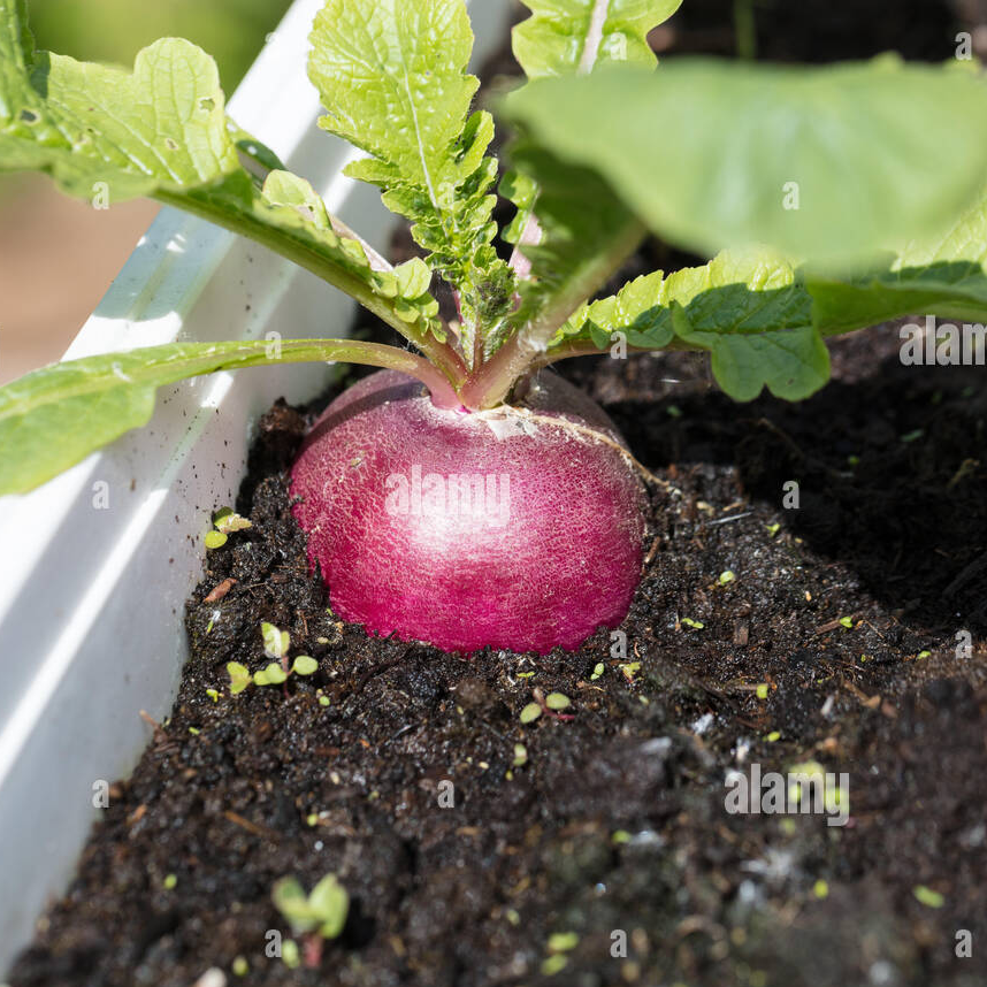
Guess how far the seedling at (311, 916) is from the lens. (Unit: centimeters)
15.8 cm

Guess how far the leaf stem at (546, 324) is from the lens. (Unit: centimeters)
18.5 cm

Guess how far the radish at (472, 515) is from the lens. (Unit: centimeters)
18.8 cm

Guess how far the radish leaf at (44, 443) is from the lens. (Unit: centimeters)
16.8 cm

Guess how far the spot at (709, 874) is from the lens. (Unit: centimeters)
16.4 cm

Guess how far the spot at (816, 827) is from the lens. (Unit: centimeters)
16.7 cm

